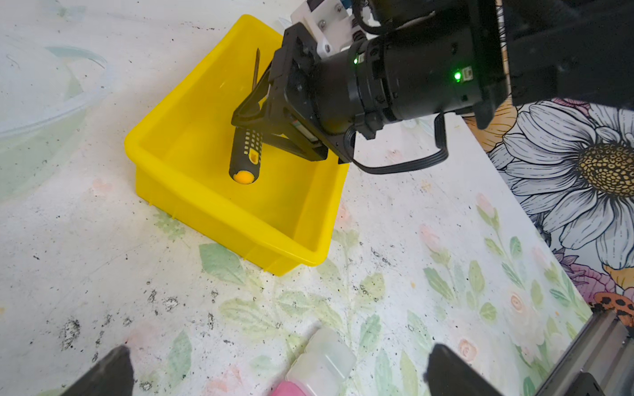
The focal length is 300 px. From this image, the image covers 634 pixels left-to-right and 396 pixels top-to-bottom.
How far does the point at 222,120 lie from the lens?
0.338 metres

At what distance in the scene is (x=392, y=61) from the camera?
0.198 metres

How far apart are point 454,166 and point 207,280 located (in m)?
0.456

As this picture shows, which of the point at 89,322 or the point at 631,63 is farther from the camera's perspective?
the point at 89,322

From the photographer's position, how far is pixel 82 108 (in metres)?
0.265

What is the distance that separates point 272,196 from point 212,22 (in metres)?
0.266

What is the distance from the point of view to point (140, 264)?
233mm

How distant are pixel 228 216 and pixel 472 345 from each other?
33.7 centimetres

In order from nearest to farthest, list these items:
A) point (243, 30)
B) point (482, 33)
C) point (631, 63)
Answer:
point (631, 63)
point (482, 33)
point (243, 30)

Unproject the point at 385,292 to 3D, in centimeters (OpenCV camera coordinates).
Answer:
(7.5, 10.0, 35.1)

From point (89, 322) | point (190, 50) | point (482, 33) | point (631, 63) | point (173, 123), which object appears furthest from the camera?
point (190, 50)

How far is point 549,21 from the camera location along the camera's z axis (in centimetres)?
15.3

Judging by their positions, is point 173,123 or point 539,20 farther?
point 173,123

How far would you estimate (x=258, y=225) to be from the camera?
0.226m

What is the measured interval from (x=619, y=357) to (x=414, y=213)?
0.395m

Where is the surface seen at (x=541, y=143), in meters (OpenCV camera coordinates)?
(0.414, -0.096, 0.608)

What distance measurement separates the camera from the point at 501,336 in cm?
41.9

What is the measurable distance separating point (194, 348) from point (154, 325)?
0.036 m

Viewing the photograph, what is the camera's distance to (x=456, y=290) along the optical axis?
0.409 metres

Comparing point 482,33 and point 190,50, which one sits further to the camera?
point 190,50

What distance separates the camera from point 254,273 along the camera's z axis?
28.1 centimetres

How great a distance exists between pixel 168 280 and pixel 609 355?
0.638m

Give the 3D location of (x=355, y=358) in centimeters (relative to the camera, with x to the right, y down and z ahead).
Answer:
(3.3, 13.4, 27.5)
